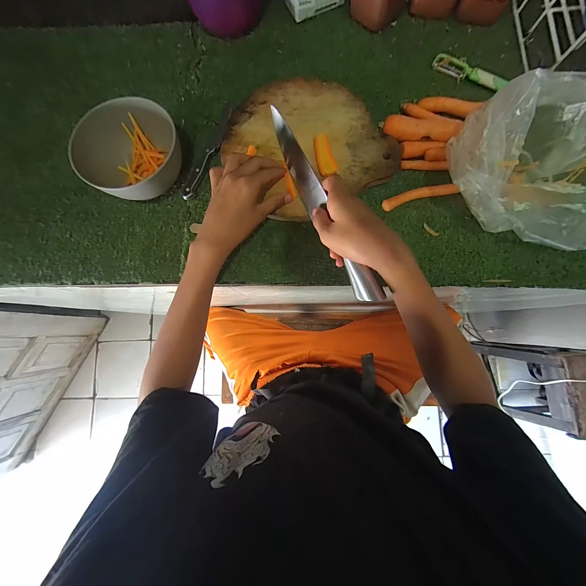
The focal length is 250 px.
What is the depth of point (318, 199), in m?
0.322
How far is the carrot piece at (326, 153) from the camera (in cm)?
36.9
